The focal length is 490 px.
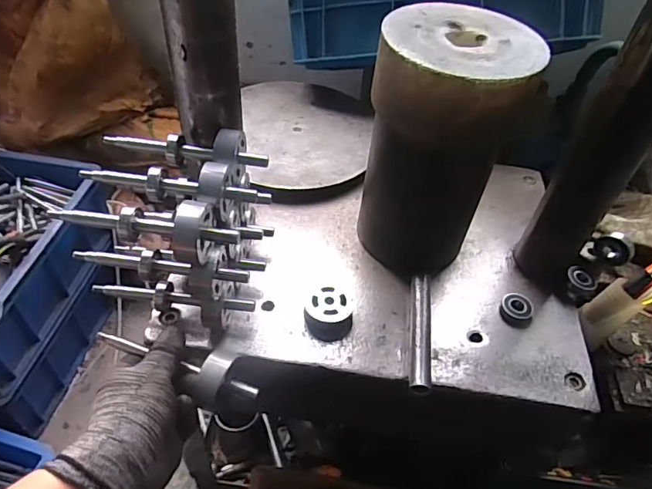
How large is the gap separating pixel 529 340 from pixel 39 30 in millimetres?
955

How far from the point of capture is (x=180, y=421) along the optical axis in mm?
390

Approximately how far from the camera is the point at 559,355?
515mm

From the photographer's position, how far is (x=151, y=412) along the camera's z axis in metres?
0.351

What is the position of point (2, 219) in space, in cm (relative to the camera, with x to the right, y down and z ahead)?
(-59.4, -4.6, 90.4)

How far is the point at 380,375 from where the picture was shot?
48.4cm

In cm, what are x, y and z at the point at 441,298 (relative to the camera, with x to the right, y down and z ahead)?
(13.4, 6.3, 56.1)

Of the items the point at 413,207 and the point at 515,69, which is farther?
the point at 413,207

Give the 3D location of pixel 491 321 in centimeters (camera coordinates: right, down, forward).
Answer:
(18.3, 8.5, 53.7)

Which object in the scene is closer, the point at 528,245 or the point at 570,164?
the point at 570,164

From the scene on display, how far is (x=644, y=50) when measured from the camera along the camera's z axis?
1.276 feet

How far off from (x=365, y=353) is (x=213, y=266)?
18.1 centimetres

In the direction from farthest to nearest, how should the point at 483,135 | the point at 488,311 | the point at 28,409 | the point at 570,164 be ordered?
the point at 28,409, the point at 488,311, the point at 570,164, the point at 483,135

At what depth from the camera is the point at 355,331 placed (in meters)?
0.519

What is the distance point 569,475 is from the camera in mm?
612

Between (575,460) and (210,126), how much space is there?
0.594 metres

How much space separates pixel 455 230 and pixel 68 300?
2.298 feet

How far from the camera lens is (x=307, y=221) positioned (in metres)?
0.621

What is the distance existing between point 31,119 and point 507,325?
0.985 m

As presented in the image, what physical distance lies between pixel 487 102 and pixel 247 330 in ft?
1.039

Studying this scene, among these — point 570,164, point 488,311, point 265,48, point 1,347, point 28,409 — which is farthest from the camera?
point 265,48

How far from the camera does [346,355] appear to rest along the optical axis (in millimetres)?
496

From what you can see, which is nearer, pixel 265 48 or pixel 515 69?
pixel 515 69
